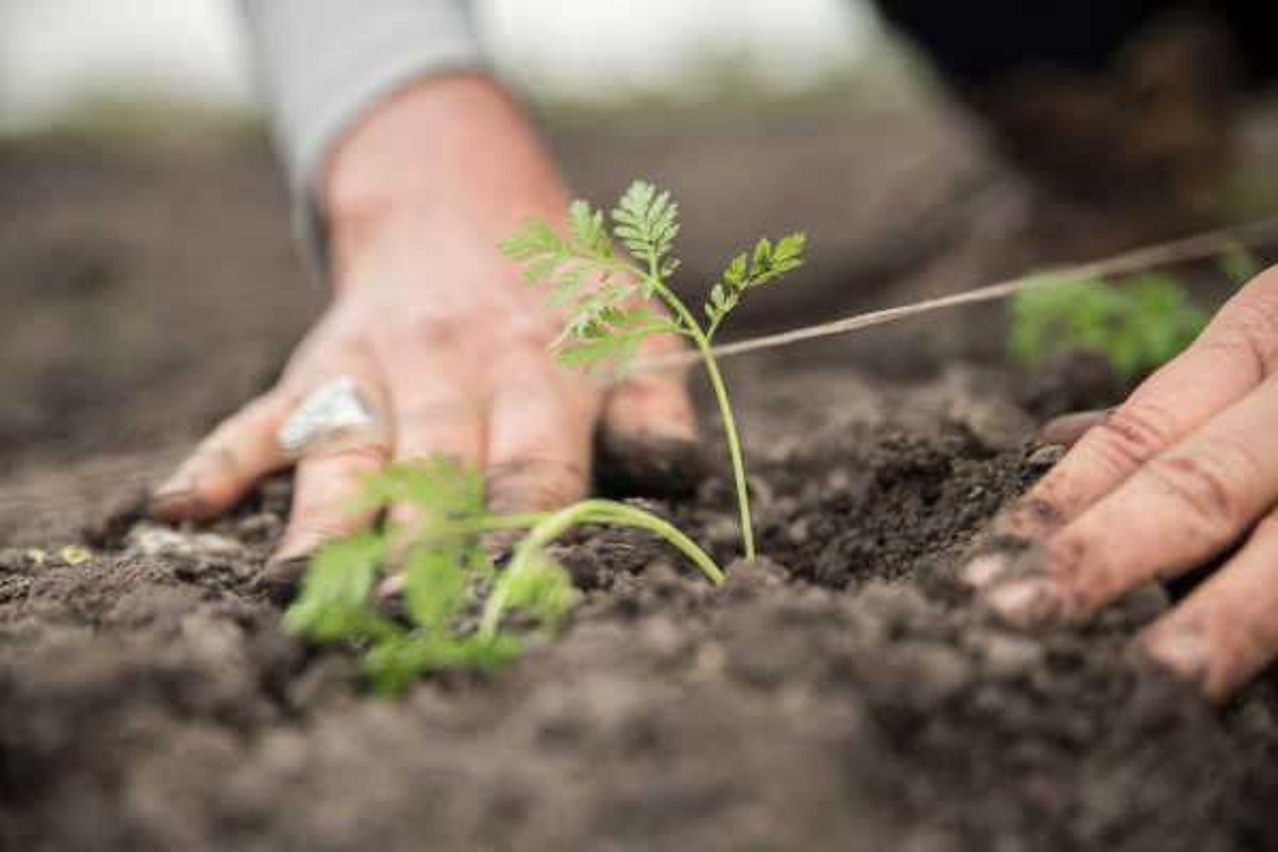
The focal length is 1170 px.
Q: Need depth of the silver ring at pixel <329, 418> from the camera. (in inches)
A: 12.0 in
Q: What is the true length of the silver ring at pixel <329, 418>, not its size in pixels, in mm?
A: 25 mm
